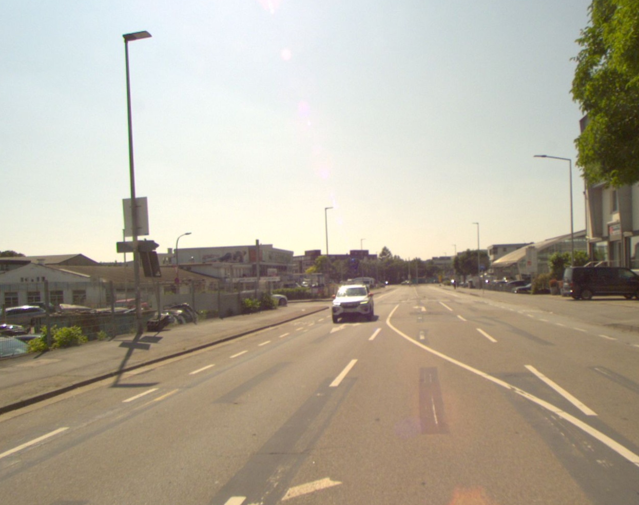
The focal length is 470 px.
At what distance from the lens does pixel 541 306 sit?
80.4 ft

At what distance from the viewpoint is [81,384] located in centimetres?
875

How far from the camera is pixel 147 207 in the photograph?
594 inches

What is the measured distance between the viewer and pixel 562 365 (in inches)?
319

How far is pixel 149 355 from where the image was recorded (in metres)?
11.7

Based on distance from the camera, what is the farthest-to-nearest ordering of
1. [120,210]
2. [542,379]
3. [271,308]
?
[271,308], [120,210], [542,379]

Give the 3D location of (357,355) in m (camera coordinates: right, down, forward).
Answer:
(0.91, 2.33, 10.28)

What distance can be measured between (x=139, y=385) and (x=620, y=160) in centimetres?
1215

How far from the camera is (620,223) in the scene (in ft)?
98.5

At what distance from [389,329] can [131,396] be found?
9.13 meters

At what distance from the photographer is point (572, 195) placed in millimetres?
30094

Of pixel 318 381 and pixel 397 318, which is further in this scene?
pixel 397 318

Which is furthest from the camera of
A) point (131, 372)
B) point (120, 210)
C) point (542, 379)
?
point (120, 210)

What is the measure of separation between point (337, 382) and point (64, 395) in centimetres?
447

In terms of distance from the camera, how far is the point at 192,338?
1475cm

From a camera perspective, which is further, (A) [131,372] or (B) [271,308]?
(B) [271,308]

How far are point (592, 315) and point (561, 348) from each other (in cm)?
979

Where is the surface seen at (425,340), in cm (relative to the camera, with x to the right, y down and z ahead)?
(288, 236, 1214)

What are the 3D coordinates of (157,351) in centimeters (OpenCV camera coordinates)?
(-411, 259, 1237)

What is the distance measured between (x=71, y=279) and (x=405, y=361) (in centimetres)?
5670

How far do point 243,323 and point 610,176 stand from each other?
47.4 ft

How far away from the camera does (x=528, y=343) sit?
35.9ft
